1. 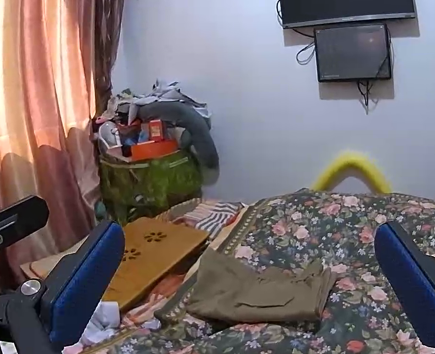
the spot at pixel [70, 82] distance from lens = 1.81m.
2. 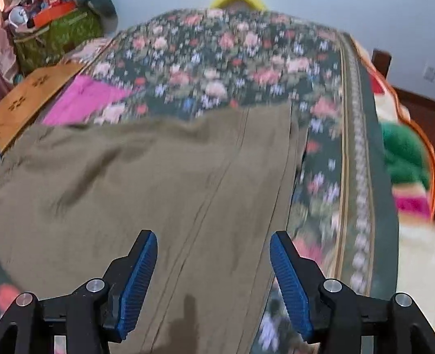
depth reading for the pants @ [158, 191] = 0.24m.
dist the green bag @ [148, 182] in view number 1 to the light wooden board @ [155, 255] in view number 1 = 0.88m.
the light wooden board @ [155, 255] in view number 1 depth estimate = 0.92m.
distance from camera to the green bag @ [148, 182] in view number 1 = 1.75m.
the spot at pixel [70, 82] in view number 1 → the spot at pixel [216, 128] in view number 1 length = 1.07m.
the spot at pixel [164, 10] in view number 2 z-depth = 1.35m.
